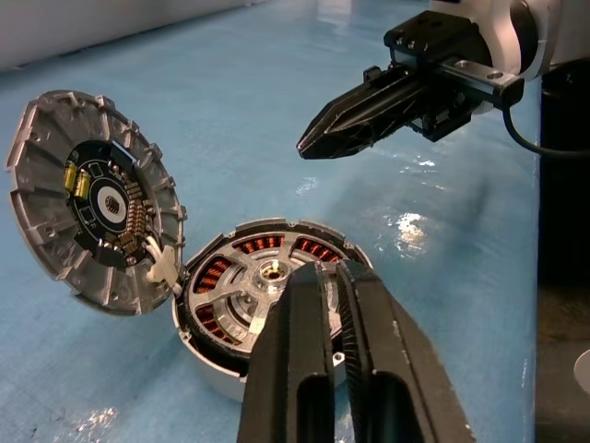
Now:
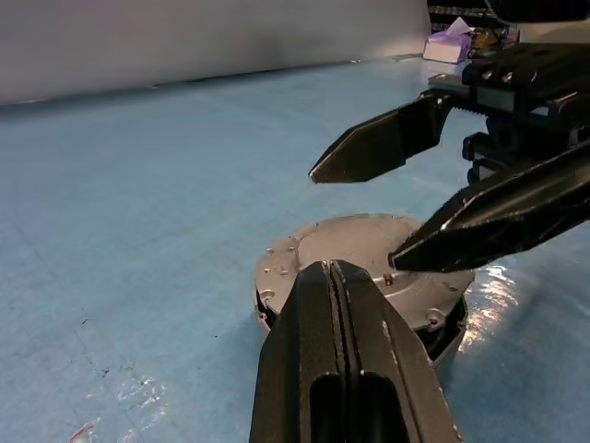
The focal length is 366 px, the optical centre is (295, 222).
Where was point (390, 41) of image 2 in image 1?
out of view
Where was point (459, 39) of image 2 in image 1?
out of view
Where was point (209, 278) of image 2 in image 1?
hidden
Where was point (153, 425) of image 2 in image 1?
out of view
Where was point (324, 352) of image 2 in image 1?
on the gripper
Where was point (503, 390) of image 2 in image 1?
hidden
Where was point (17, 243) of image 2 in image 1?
out of view
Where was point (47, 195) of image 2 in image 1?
out of view
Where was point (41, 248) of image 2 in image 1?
out of view
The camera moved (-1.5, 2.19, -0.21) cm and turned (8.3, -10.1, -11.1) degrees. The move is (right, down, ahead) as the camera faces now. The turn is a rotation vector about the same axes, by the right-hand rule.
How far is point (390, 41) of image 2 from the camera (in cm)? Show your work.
Same point in image 1: out of view, so can't triangulate
Estimated depth ≈ 87.4 cm
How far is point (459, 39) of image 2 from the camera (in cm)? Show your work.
Same point in image 1: out of view, so can't triangulate
Estimated depth ≈ 89.6 cm
